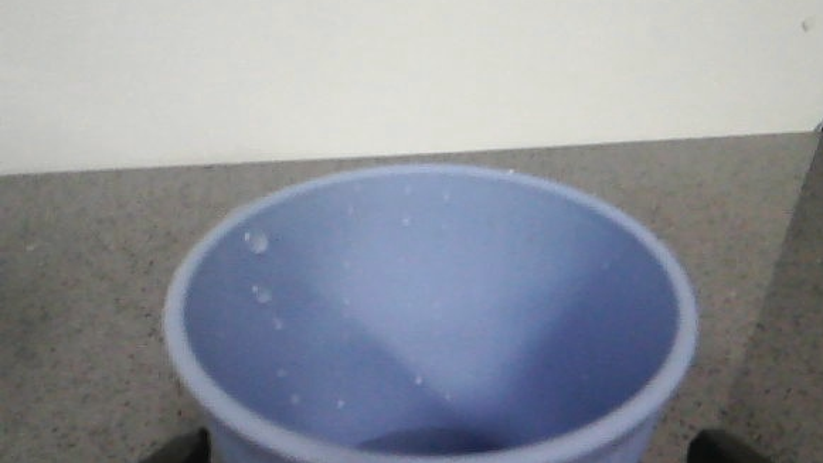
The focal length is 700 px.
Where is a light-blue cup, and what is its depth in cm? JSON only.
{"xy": [435, 357], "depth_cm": 15.7}
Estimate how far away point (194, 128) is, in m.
0.38
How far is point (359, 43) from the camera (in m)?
0.37
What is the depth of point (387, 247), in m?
0.14
